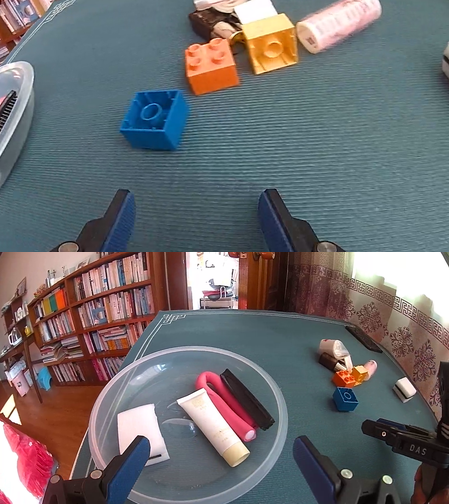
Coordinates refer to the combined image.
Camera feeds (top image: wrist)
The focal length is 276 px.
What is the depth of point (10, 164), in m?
0.19
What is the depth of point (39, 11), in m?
1.20
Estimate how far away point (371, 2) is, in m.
0.16
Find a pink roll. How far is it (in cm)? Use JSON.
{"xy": [340, 19], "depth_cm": 15.8}
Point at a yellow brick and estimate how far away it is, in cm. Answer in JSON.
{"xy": [271, 44], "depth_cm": 16.5}
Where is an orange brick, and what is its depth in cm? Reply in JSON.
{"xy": [211, 66], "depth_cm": 17.3}
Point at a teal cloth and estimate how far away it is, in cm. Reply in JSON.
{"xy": [289, 148], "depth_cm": 13.9}
